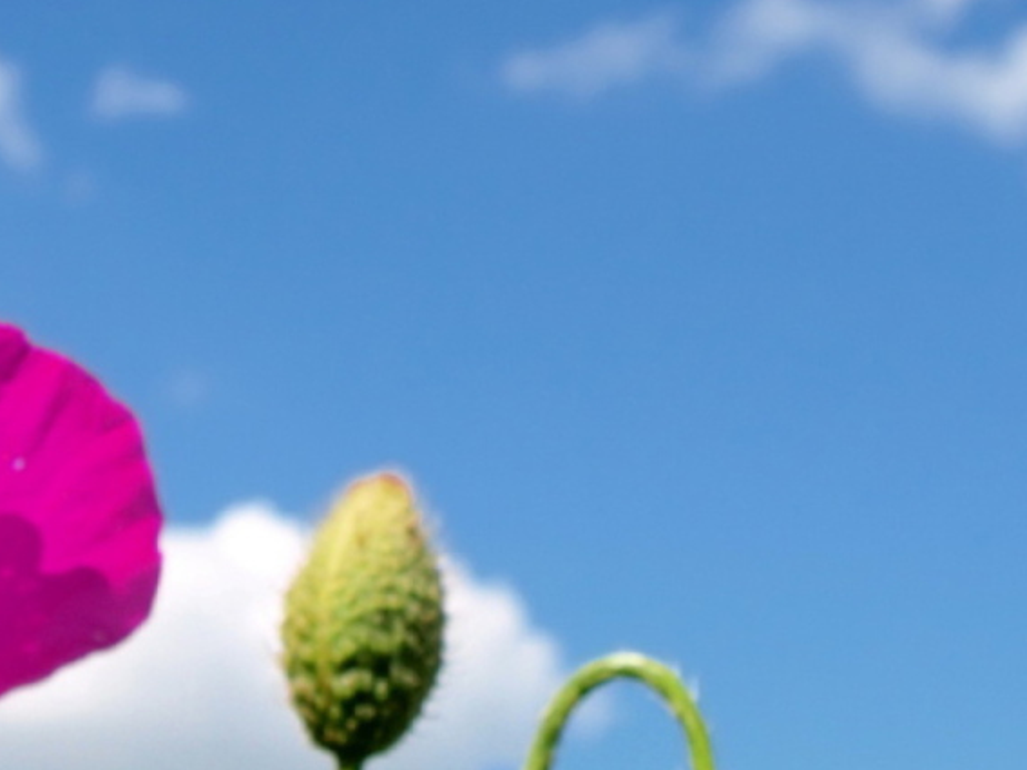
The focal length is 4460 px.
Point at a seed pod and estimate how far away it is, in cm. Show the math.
Pixel: (363, 620)
Edges: (350, 767), (381, 470)
Apparent size = sqrt((381 - 350)**2 + (767 - 470)**2) = 299 px
Real size ~ 2.5 cm
Distance from the camera = focal length * real size / apparent size = 4460 * 2.5 / 299 = 37.3 cm
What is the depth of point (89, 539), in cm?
44.8
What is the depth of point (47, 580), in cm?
44.4
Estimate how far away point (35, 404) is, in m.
0.437
